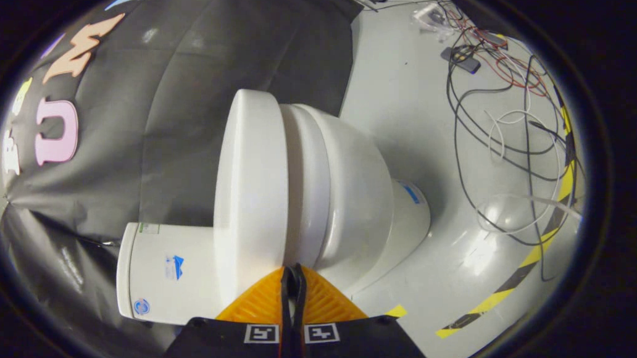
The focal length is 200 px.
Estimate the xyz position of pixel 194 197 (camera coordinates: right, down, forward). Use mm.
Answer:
(-458, 72, 644)

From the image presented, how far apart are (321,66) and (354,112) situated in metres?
0.237

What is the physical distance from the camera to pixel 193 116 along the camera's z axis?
20.43 inches

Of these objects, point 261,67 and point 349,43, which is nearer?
point 261,67

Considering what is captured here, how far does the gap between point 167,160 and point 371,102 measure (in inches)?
28.87

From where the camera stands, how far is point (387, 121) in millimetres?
588

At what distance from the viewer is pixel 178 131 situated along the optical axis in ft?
1.693

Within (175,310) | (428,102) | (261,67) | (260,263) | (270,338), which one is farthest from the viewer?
(261,67)

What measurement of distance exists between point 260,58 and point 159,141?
0.451 meters

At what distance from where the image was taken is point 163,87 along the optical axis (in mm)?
420

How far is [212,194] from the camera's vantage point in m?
0.677

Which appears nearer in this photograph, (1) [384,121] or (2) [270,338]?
(2) [270,338]

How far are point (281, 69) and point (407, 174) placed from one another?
54.7 centimetres

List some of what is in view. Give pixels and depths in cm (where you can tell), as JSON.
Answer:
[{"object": "white floor", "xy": [407, 103], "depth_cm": 52.4}, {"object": "tank", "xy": [166, 276], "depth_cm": 32.0}, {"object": "seat", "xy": [305, 183]}]

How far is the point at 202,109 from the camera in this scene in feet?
1.714

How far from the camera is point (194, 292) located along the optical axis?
324 mm

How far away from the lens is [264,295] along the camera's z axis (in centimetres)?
9.4

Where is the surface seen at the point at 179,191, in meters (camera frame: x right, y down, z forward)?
(-0.499, 0.043, 0.605)
